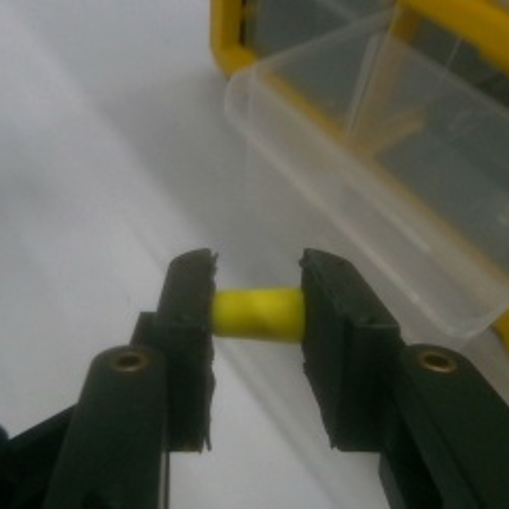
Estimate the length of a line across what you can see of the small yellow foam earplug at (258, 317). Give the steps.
Real size ≈ 1.0 cm
Opposite edges: (258, 289), (258, 338)
Size in the image = 338 - 289 = 49 px
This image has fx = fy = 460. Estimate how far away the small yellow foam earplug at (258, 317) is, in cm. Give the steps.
Distance from the camera = focal length · real size / size in the image = 460 · 1.0 / 49 = 9.4 cm
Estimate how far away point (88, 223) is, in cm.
25.6
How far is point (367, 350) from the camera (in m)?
0.073
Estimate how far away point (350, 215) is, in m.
0.140
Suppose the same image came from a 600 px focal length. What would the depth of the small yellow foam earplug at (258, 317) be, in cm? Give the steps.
Distance from the camera = focal length · real size / size in the image = 600 · 1.0 / 49 = 12.2 cm
